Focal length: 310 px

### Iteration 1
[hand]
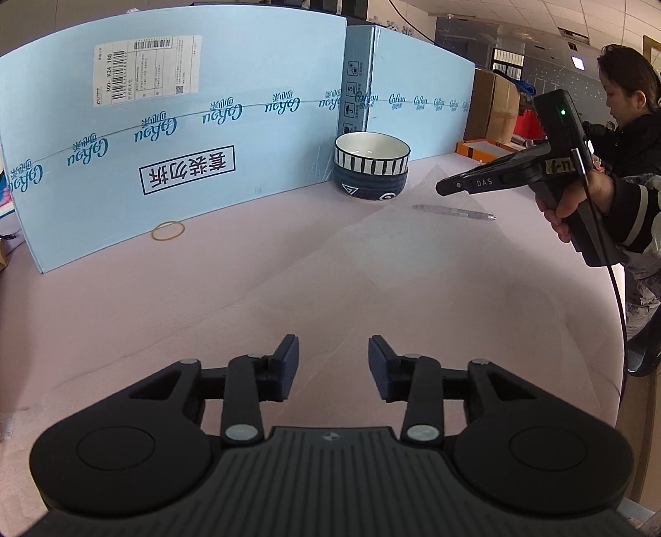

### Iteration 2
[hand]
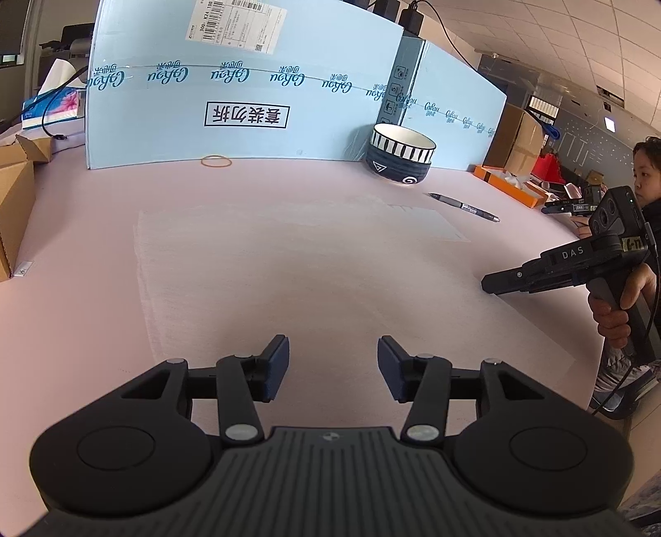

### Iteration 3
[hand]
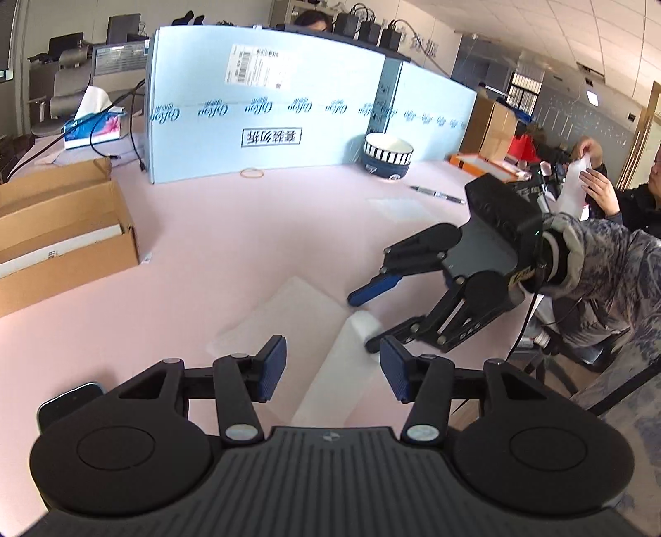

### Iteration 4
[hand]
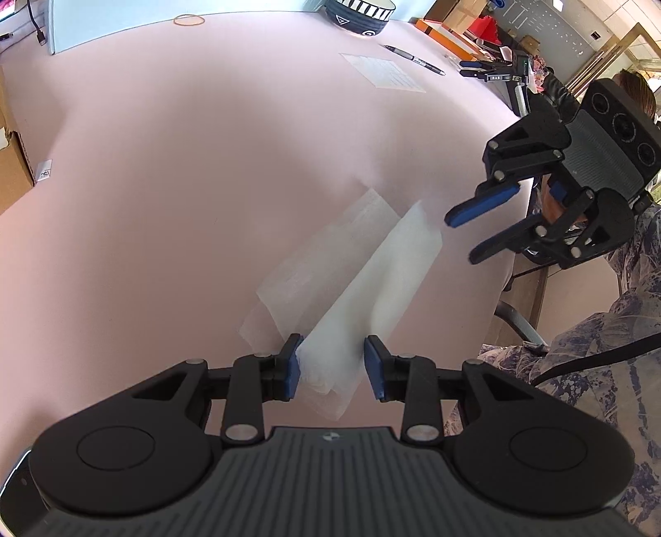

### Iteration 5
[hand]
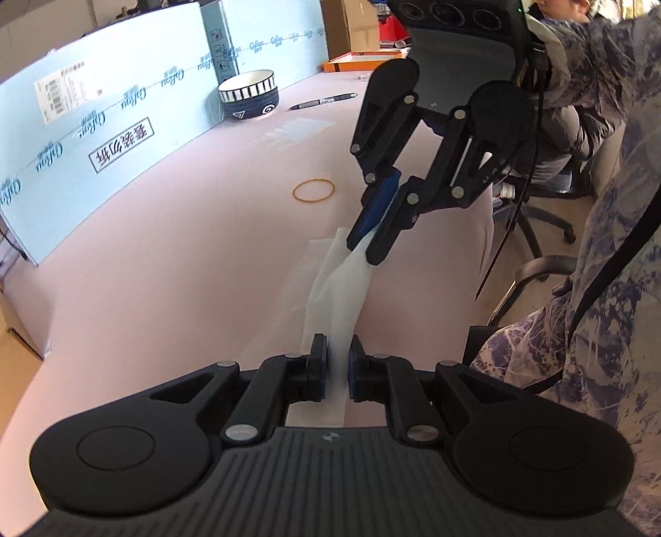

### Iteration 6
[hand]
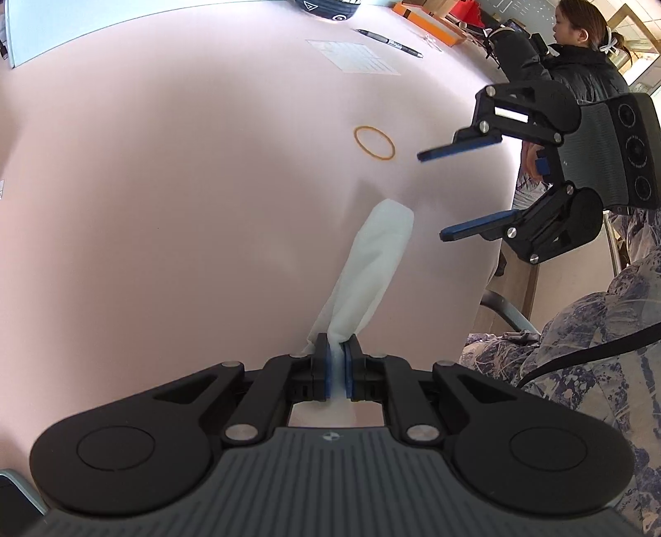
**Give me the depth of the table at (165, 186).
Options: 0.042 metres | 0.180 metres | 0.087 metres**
0.180 metres

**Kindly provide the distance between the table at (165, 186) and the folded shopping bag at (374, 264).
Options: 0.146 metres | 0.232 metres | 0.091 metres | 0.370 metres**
0.146 metres

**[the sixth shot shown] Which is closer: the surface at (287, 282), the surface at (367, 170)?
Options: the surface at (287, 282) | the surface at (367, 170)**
the surface at (287, 282)

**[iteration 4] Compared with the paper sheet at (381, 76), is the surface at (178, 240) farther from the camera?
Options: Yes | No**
No

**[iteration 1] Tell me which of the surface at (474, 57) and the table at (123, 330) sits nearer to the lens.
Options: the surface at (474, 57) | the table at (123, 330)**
the table at (123, 330)

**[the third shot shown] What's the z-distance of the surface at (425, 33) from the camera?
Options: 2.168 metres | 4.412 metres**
4.412 metres

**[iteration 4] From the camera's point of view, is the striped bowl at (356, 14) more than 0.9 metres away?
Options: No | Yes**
No

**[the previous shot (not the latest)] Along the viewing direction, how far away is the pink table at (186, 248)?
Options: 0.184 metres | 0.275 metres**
0.275 metres

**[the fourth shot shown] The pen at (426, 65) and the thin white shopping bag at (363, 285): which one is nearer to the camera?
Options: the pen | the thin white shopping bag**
the thin white shopping bag

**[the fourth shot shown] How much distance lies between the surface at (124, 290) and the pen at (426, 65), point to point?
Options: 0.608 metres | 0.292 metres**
0.608 metres

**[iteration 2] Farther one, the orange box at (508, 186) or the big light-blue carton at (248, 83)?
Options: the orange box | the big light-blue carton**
the orange box

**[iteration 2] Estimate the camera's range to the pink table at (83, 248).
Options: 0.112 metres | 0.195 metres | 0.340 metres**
0.195 metres

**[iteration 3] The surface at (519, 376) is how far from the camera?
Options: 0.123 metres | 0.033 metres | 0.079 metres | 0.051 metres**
0.079 metres

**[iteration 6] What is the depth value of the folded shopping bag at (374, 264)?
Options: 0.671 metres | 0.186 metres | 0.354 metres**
0.186 metres

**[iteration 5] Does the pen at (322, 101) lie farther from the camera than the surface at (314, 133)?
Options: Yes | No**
Yes

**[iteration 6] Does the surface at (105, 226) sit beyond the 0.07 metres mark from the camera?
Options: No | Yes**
Yes

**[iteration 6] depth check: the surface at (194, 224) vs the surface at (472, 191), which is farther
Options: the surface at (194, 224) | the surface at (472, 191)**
the surface at (472, 191)

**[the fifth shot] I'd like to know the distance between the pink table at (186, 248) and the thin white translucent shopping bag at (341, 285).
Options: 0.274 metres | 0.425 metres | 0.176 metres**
0.176 metres

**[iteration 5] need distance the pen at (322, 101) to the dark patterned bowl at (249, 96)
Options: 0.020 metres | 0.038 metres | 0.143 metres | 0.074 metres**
0.143 metres

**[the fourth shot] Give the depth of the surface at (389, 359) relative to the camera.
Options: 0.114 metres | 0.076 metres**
0.114 metres

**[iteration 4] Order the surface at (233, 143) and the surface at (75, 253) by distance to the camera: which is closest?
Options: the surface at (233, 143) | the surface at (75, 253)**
the surface at (75, 253)

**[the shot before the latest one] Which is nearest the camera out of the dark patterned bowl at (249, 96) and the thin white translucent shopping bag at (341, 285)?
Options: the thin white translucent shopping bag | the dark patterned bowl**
the thin white translucent shopping bag

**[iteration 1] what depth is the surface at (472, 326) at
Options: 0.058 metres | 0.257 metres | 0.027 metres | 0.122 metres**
0.257 metres

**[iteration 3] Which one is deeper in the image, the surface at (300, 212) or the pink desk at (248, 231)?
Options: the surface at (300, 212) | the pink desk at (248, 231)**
the surface at (300, 212)

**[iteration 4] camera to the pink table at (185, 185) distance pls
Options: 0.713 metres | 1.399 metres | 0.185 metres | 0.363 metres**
0.185 metres

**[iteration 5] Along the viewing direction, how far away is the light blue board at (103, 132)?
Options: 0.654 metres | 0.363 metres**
0.363 metres

